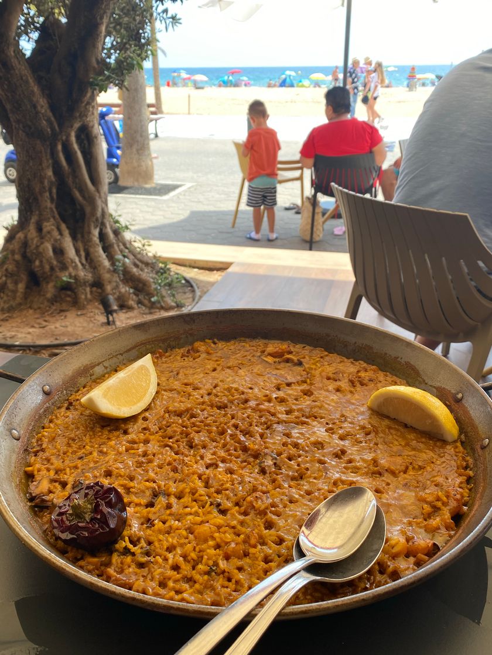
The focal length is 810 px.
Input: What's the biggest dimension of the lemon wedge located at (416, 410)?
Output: I'd put the lemon wedge located at (416, 410) at 70 millimeters.
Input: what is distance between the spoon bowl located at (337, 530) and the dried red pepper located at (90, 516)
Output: Around 154 millimeters.
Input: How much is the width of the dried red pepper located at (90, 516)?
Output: About 48 millimeters.
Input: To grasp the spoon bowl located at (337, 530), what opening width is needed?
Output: Around 35 millimeters across.
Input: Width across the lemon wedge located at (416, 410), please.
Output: About 28 millimeters.
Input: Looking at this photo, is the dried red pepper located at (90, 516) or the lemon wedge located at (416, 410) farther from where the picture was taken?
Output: The lemon wedge.
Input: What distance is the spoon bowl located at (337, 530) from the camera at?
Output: That's 504 millimeters.
